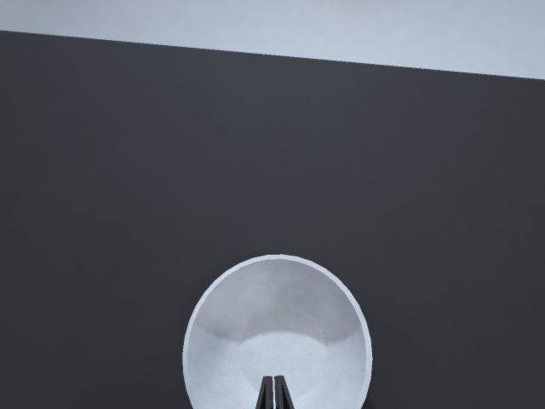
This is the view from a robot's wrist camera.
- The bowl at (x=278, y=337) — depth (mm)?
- Maybe 229 mm.
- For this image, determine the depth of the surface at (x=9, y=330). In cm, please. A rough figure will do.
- Depth: 28 cm.
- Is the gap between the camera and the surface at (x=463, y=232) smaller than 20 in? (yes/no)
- yes
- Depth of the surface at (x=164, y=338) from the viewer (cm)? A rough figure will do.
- Close to 25 cm.
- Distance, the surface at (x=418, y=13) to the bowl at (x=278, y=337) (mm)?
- I'd say 1468 mm.
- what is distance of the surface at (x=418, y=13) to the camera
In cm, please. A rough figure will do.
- Approximately 132 cm.
